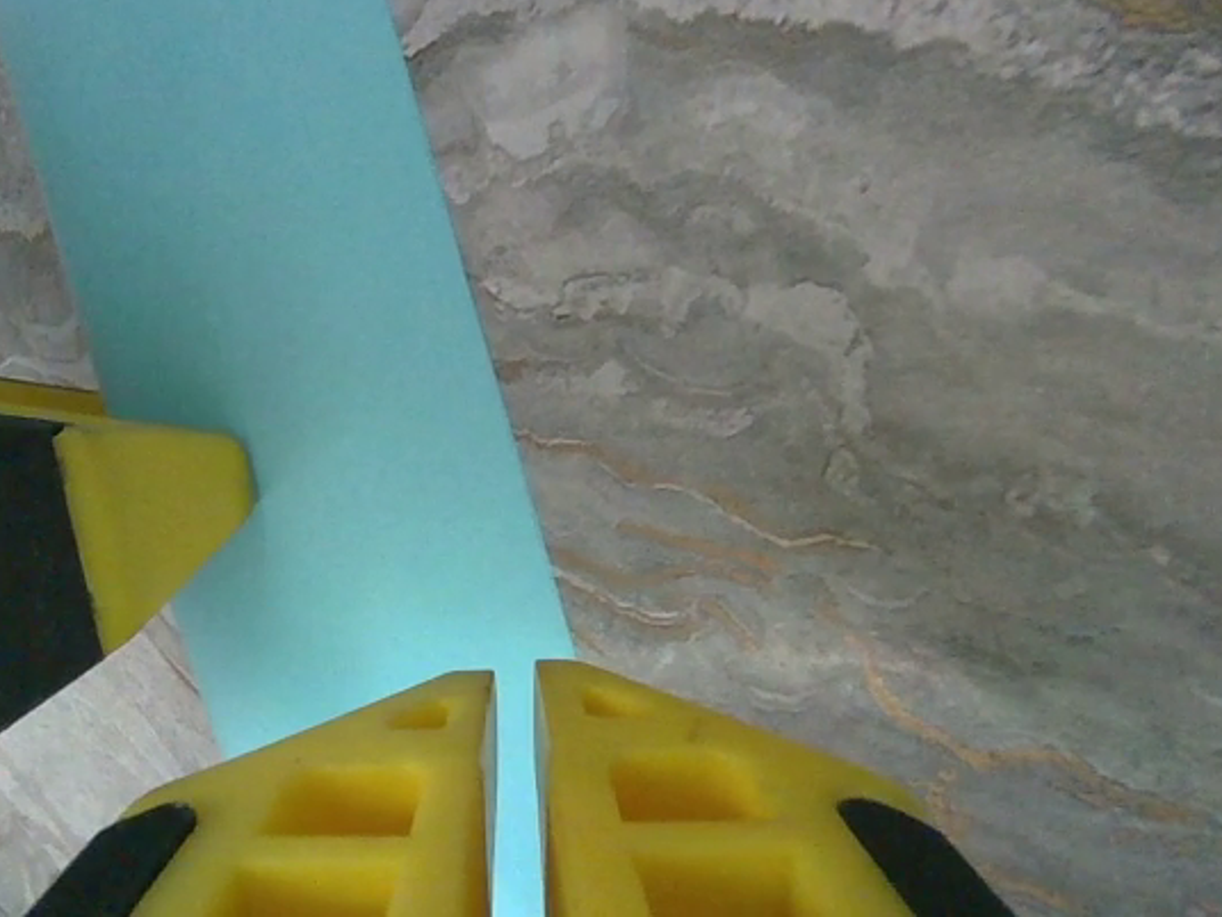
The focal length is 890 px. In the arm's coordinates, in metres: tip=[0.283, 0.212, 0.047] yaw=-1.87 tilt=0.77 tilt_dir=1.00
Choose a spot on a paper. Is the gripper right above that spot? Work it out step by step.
Paper: at (208, 67)
Going straight down, the gripper lands at: (685, 593)
Error right in the picture ≈ -0.096 m
Error up in the picture ≈ 0.072 m
Picture right, in the arm's axes = (cos(yaw), sin(yaw)) = (cos(-1.87), sin(-1.87)) = (-0.295, -0.956)
Picture up, in the arm's axes = (-sin(yaw), cos(yaw)) = (0.956, -0.295)
Move = error right · picture right + error up · picture up = -0.096 · (-0.295, -0.956) + 0.072 · (0.956, -0.295) = (0.097, 0.071) m
Goal = tip + move = (0.283, 0.212) + (0.097, 0.071) = (0.380, 0.283) m
Distance to move = √(0.097² + 0.071²) = 0.120 m
Lined up (within 0.02 m)? 0.120 ≥ 0.02, so no
